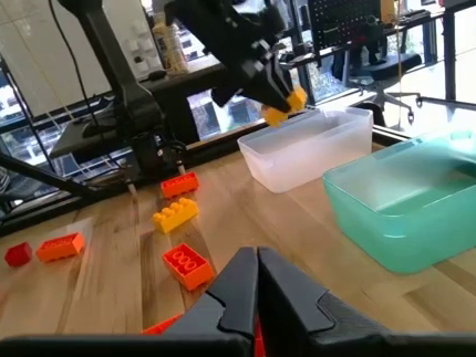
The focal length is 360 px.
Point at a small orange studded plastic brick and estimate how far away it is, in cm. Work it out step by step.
Position in the image: (60, 248)
Edge pixels: (36, 254), (83, 242)
Apparent size = sqrt((83 - 36)**2 + (254 - 242)**2) = 49 px
Real size ~ 7.3 cm
Distance from the camera = focal length * real size / apparent size = 360 * 7.3 / 49 = 53.6 cm
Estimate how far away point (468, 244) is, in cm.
31.8
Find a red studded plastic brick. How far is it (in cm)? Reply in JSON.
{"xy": [19, 254], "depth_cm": 56.2}
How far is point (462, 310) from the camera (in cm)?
26.8
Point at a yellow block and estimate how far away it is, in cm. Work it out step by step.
Position in the image: (180, 210)
Edge pixels: (155, 226), (195, 203)
Apparent size = sqrt((195 - 155)**2 + (226 - 203)**2) = 46 px
Real size ~ 6.9 cm
Distance from the camera = focal length * real size / apparent size = 360 * 6.9 / 46 = 54.0 cm
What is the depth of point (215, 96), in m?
0.466
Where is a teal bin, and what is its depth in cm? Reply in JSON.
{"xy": [412, 220], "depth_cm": 28.3}
